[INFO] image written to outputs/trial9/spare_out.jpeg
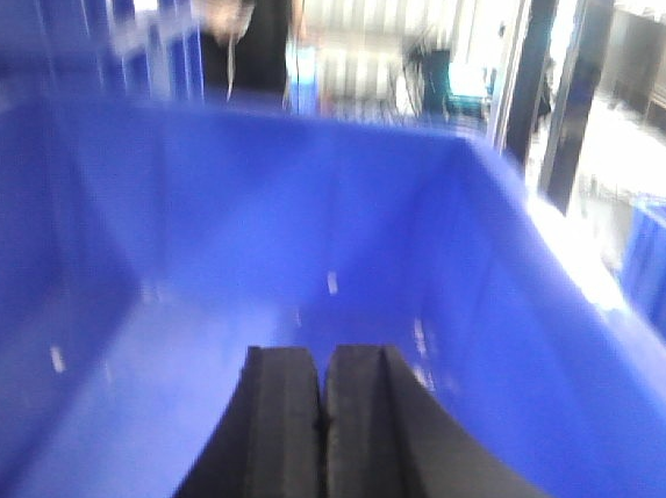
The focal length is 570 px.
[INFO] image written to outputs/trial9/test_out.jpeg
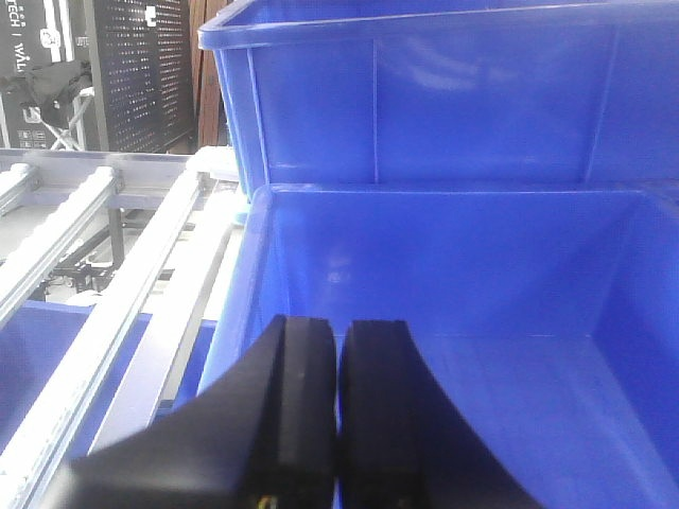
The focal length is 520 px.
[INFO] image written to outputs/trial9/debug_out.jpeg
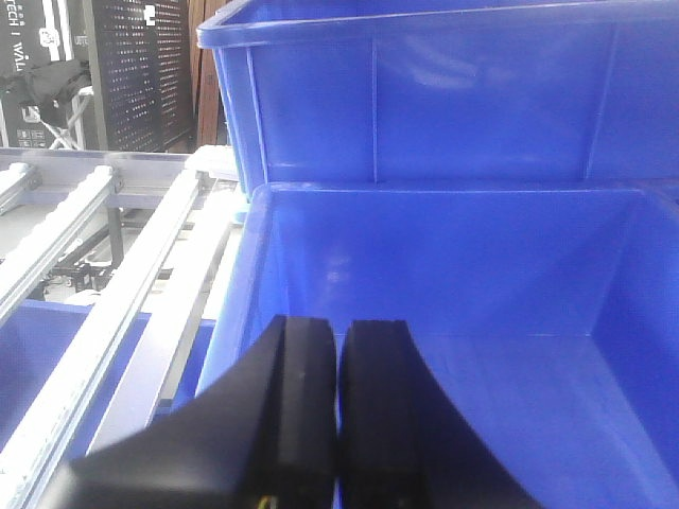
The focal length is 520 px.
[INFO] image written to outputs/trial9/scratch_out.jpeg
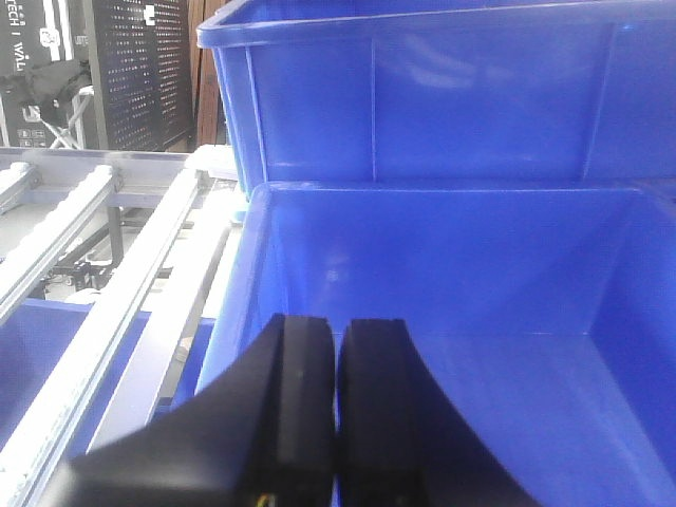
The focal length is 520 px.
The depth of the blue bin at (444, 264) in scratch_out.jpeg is 18.8 inches.
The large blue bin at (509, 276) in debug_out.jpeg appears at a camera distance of 19.0 inches.
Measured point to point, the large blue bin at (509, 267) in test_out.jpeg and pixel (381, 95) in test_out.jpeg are 7.7 inches apart.
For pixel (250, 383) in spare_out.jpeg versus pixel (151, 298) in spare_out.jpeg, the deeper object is pixel (151, 298) in spare_out.jpeg.
